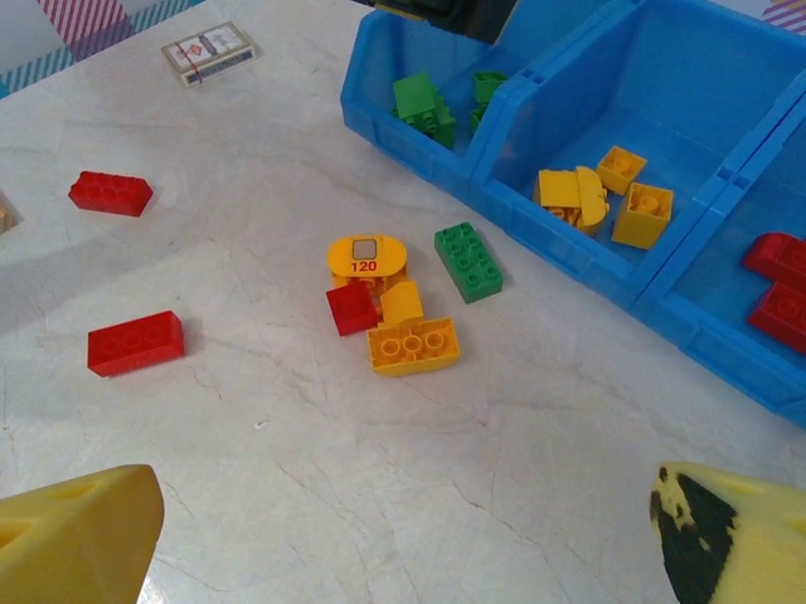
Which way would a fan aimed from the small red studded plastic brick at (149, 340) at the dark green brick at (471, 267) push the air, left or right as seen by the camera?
Right.
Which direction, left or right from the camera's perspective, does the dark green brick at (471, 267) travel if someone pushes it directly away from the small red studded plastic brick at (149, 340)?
Right.
